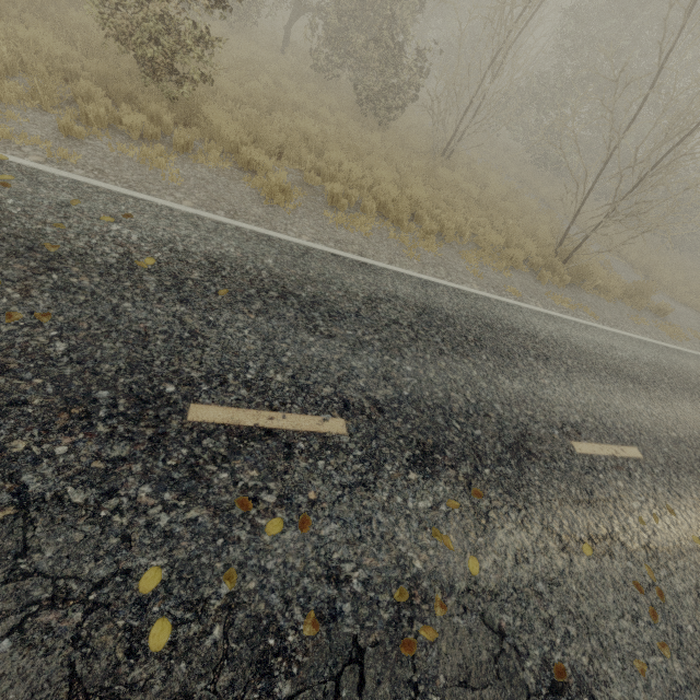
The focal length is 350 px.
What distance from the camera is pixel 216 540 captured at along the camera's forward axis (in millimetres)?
2549

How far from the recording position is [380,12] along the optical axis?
1336 centimetres

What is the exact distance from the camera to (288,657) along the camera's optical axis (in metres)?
2.29

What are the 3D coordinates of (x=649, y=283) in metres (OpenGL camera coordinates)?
(9.94, 2.20, -11.62)

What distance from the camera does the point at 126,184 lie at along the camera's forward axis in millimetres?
5398

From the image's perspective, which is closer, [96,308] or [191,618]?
[191,618]

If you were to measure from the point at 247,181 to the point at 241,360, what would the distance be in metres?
4.91

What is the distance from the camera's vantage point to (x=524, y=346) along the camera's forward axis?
6422 mm

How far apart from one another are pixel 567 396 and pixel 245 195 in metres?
6.75

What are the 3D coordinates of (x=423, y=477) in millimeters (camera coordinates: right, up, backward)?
(761, -1313, -3607)

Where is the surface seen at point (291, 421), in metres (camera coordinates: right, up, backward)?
(-0.57, -0.70, -3.43)

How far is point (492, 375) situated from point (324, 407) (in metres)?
2.95

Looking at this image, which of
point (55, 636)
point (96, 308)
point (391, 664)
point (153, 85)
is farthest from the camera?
point (153, 85)

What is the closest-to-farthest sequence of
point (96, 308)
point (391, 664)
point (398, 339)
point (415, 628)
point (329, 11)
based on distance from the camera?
point (391, 664) → point (415, 628) → point (96, 308) → point (398, 339) → point (329, 11)

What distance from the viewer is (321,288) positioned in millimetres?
5199

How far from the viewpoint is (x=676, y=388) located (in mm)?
7820

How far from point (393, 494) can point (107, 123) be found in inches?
313

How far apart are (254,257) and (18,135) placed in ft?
13.2

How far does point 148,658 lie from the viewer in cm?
205

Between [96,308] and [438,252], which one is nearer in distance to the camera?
[96,308]

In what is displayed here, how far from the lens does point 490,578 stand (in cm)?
318

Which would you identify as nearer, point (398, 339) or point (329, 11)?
point (398, 339)

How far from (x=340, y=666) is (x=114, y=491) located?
78.0 inches
